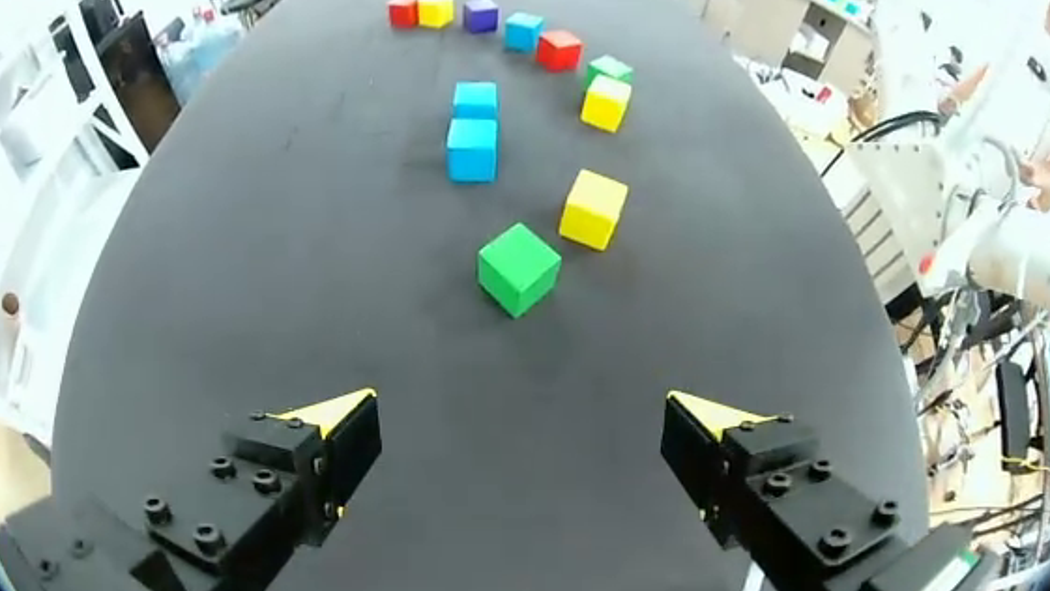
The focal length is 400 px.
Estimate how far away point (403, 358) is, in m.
0.19
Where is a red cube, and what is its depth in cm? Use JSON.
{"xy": [558, 53], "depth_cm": 33.2}
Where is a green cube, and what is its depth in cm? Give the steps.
Pixel: (515, 264)
Edges: (492, 294), (543, 243)
Size in the image = sqrt((543 - 492)^2 + (294 - 243)^2) = 72 px
Actual size ≈ 3.8 cm
Distance from the camera = focal length * actual size / size in the image = 400 * 3.8 / 72 = 21.1 cm
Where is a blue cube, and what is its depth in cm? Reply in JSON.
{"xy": [470, 137], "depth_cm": 24.2}
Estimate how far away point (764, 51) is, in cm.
161.0
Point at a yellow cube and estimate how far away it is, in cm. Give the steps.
Pixel: (596, 202)
Edges: (580, 241), (604, 178)
Size in the image = sqrt((604 - 580)^2 + (241 - 178)^2) = 67 px
Actual size ≈ 4.0 cm
Distance from the camera = focal length * actual size / size in the image = 400 * 4.0 / 67 = 23.9 cm
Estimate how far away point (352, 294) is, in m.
0.21
